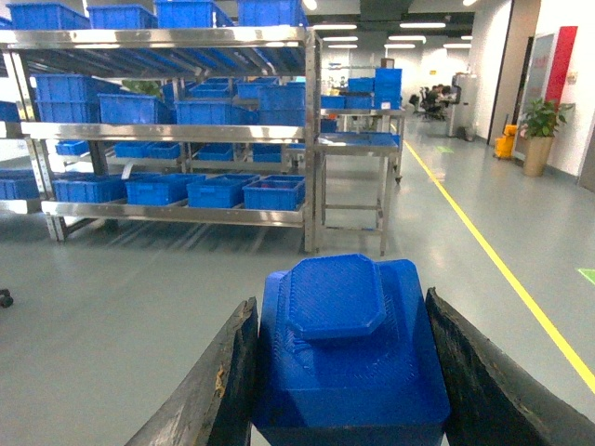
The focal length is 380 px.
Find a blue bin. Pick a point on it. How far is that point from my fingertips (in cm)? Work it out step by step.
Where the fingertips would meet: pixel (338, 316), depth: about 10.0 cm
Blue bin: pixel (350, 373), depth: about 7.8 cm
Ahead = object depth - fingertip depth = 7.8 - 10.0 = -2.2 cm
Right of the fingertips: about 0.0 cm
Down from the fingertips: about 0.7 cm
Straight-line distance = sqrt(ahead^2 + right^2 + down^2) = sqrt((-2.2)^2 + 0.0^2 + 0.7^2) = 2.3 cm
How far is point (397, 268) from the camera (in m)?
0.098
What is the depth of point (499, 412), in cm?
6.6
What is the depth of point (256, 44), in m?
2.082
